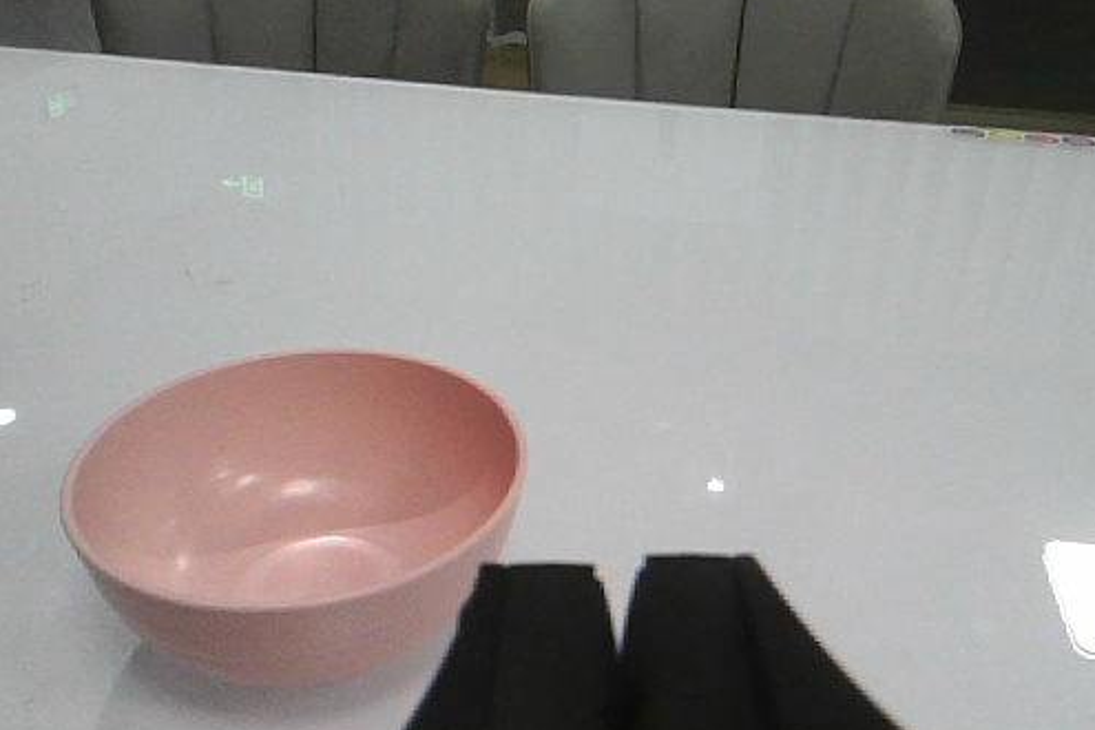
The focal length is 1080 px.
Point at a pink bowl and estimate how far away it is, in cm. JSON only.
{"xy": [286, 518], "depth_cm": 37.1}
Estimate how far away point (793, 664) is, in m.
0.092
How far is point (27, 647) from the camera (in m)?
0.340
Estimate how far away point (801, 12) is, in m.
1.149
